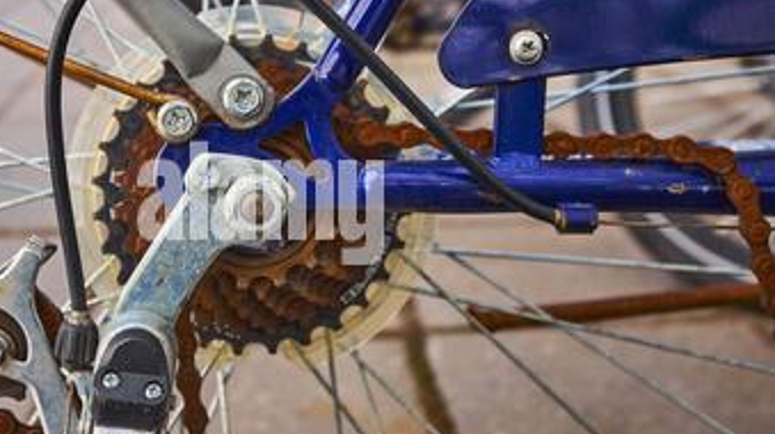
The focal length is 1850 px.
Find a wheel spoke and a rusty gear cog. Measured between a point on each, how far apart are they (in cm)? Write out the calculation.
Wheel spoke: at (595, 261), depth ~ 74.0 cm
Rusty gear cog: at (248, 275), depth ~ 65.7 cm
Gap in the image plane ~ 13.9 cm
Depth gap = 74.0 - 65.7 = 8.3 cm
Total distance = sqrt(gap in the image plane**2 + depth gap**2) = sqrt(13.9**2 + 8.3**2) = 16.2 cm
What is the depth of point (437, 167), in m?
0.631
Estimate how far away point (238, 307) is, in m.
0.670
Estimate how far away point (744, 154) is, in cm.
63.5
